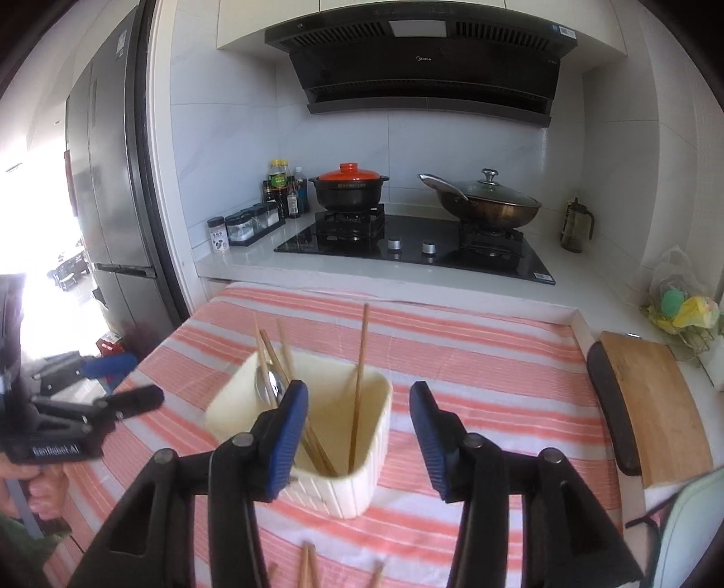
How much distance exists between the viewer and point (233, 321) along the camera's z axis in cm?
55.9

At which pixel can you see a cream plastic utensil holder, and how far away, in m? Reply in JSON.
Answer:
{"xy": [357, 479], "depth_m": 0.186}

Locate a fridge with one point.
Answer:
[113,203]

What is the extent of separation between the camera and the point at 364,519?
0.242m

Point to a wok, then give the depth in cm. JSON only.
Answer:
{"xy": [489, 203], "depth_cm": 58.0}

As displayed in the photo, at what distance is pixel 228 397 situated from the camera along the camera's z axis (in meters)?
0.257

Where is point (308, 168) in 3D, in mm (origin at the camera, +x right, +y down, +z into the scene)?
(-204, -609, 1050)

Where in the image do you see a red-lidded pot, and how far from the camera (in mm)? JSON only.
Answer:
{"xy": [349, 186], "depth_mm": 724}

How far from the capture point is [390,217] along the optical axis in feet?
3.207

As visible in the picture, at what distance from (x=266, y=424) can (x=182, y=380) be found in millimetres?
434

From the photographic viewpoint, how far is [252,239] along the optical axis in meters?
0.837

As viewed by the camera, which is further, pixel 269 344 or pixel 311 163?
pixel 311 163

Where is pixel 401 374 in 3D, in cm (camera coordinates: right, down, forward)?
(6.9, 9.8, 42.8)

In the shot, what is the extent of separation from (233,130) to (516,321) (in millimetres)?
1031

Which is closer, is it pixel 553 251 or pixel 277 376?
pixel 277 376

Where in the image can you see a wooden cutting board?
(656, 406)

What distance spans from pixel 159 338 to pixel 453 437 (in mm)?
1276

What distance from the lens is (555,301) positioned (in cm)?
49.2

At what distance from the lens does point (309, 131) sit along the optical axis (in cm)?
96.2

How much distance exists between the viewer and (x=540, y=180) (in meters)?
0.788

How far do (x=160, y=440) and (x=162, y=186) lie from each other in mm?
628
